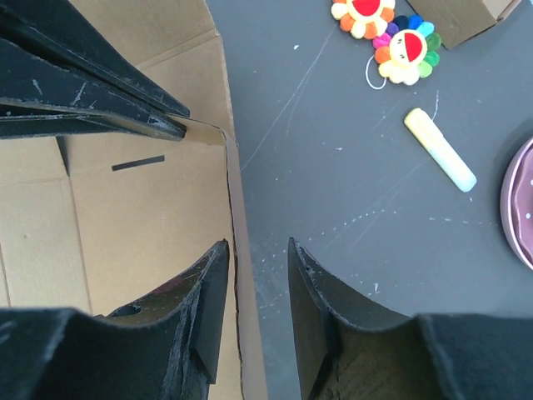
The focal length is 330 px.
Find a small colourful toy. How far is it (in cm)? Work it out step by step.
Position in the image: (405, 56)
Edge pixels: (380, 64), (436, 34)
Span in pixels = √((436 - 380)² + (64 - 34)²) = 64 px
Physical span ≈ 6.8 cm
Depth = focal length · physical span / span in pixels = 330 · 6.8 / 64 = 35.1 cm
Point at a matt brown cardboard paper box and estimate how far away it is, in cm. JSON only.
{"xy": [93, 235], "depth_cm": 26.7}
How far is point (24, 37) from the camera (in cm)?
8.5
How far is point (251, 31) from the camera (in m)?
0.318
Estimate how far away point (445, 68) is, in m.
0.380
